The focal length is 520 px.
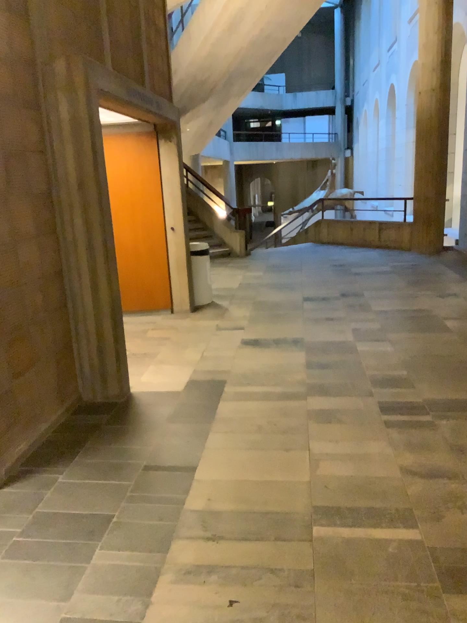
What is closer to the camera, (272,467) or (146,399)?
(272,467)

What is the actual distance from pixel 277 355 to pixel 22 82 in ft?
8.95

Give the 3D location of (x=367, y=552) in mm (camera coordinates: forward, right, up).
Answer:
(2080, 539, -990)

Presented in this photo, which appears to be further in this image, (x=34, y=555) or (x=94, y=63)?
(x=94, y=63)

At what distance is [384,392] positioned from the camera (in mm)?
3584

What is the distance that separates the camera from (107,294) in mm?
3555

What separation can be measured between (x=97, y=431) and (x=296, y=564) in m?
1.63

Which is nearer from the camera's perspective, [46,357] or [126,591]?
[126,591]

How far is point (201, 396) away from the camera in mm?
3666

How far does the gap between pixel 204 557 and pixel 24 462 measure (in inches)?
51.0

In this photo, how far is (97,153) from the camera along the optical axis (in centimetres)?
332

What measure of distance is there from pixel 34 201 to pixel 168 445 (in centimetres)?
165

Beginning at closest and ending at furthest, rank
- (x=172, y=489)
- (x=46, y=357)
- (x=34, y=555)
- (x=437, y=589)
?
(x=437, y=589) → (x=34, y=555) → (x=172, y=489) → (x=46, y=357)

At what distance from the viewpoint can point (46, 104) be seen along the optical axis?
329cm

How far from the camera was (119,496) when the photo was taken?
2543 millimetres

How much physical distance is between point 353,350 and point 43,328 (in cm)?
252

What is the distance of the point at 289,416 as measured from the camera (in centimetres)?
331

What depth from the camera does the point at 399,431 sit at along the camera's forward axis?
3.03 metres

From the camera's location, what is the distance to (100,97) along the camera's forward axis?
12.1 feet

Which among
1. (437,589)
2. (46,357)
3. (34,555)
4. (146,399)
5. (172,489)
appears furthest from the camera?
(146,399)

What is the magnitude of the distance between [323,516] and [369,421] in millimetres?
988

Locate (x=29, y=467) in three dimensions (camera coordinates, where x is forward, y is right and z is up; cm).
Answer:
(283, -110, -88)

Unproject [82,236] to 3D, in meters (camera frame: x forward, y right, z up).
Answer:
(3.41, -0.98, 0.45)
